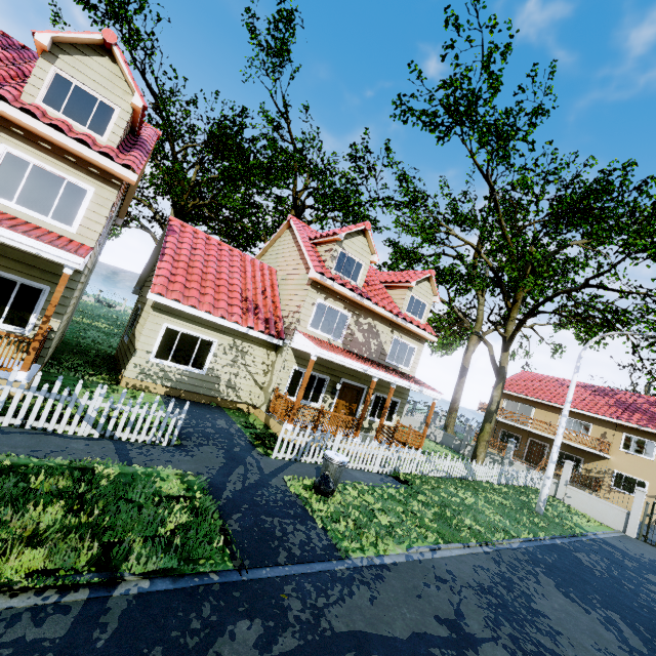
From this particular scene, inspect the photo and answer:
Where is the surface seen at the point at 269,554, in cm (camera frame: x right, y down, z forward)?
(-97, 370, 537)

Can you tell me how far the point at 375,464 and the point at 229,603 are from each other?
336 inches

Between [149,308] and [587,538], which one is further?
[587,538]

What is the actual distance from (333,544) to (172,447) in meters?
4.35

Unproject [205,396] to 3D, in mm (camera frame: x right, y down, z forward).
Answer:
(-4688, 2609, 12555)

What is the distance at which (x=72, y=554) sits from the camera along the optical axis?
3830 mm

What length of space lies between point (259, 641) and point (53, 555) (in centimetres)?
257

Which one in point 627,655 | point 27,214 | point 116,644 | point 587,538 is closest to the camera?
point 116,644

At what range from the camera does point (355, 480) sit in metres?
10.2

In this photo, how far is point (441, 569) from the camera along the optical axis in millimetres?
6863

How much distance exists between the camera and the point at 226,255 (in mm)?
14570

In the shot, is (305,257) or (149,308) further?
(305,257)

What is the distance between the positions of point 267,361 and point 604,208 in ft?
62.9

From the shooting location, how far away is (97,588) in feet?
12.3

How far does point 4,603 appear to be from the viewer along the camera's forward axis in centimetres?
324

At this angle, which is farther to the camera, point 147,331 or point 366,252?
point 366,252

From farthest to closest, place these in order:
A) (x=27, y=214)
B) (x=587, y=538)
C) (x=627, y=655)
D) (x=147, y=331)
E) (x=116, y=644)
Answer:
(x=587, y=538) → (x=147, y=331) → (x=27, y=214) → (x=627, y=655) → (x=116, y=644)

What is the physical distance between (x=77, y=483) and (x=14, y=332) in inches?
231

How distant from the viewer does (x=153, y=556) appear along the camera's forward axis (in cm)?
425

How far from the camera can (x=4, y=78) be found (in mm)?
8398

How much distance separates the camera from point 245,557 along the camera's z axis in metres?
5.10

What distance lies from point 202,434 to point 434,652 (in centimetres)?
714

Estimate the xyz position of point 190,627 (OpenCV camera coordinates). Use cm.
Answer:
(-153, 332, 363)
